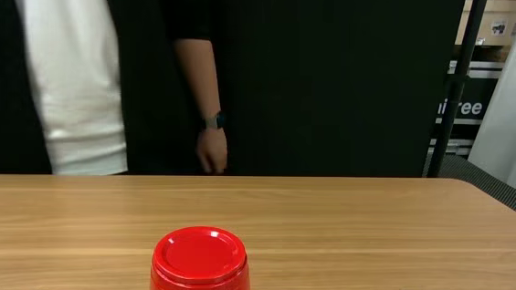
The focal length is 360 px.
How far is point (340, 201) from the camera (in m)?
0.551
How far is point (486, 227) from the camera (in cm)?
48.4
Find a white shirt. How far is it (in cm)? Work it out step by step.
Position in the image: (70, 33)
Edges: (29, 75), (118, 57)
Apparent size = √((118 − 29)² + (75 − 57)²) = 91 px
Actual size ≈ 15.4 cm
Depth = focal length × actual size ÷ apparent size = 360 × 15.4 ÷ 91 = 60.9 cm
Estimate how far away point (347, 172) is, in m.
1.038
